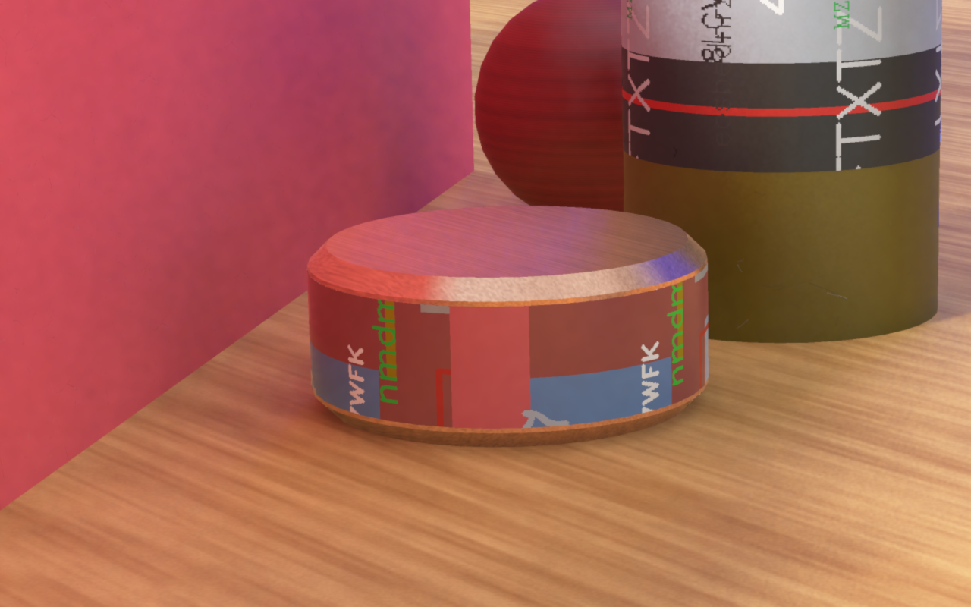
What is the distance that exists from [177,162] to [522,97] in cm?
16.5

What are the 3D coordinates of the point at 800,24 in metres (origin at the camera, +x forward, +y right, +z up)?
(0.625, 0.071, 0.063)

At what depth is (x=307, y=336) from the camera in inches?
25.96

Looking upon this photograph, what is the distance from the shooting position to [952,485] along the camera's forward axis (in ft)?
1.728

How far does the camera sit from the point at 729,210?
2.093 feet

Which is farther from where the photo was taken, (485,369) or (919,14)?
(919,14)

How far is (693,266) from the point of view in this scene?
575mm

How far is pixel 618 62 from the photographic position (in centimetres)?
75.1

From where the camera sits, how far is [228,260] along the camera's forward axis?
0.649m

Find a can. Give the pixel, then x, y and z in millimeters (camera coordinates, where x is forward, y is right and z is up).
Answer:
(508, 325), at (550, 5, -4)

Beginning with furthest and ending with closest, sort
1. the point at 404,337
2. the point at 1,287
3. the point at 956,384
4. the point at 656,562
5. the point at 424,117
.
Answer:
1. the point at 424,117
2. the point at 956,384
3. the point at 404,337
4. the point at 1,287
5. the point at 656,562

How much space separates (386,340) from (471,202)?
0.877 ft

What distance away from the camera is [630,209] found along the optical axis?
0.664m

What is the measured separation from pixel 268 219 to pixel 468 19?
0.205 meters

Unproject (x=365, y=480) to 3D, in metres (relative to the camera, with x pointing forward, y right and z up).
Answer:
(0.539, -0.023, -0.034)

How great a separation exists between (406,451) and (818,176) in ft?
0.432

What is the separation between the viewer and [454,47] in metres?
0.848

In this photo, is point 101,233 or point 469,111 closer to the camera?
point 101,233
